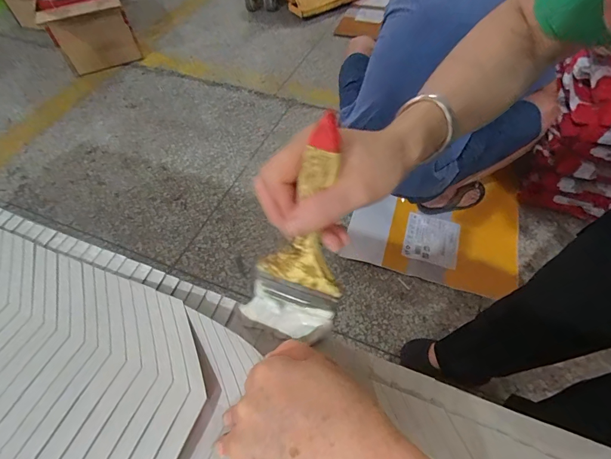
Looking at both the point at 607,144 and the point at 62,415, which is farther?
the point at 607,144

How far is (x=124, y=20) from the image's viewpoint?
1.892 m

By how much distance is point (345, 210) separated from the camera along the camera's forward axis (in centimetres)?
22.4

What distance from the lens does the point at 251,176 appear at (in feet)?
4.771

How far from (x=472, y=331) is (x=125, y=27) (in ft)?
7.254

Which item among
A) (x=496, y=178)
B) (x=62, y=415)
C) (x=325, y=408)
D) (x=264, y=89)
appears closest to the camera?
(x=325, y=408)

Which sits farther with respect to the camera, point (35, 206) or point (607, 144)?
point (35, 206)

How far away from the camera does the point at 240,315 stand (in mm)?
319

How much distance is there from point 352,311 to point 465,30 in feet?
2.832

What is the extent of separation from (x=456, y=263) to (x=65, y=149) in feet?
5.757

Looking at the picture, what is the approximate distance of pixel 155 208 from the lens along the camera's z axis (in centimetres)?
137.1

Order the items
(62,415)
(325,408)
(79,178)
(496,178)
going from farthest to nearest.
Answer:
(79,178)
(496,178)
(62,415)
(325,408)

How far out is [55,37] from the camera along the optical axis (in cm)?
176.5

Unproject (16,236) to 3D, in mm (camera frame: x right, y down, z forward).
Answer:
(-308, 8, 370)

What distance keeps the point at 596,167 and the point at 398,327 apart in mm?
831

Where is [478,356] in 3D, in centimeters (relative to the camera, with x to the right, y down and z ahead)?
(41.7, 30.6, 83.7)

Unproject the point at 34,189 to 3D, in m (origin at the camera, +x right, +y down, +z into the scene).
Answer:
(-1.136, -0.169, 1.454)

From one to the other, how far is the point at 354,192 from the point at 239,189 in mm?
1232

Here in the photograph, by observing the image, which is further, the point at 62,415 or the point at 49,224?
the point at 49,224

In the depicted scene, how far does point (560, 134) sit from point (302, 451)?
1366mm

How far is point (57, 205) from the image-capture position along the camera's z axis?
1.381 meters

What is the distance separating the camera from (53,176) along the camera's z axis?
59.33 inches

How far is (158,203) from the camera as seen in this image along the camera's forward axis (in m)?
1.382
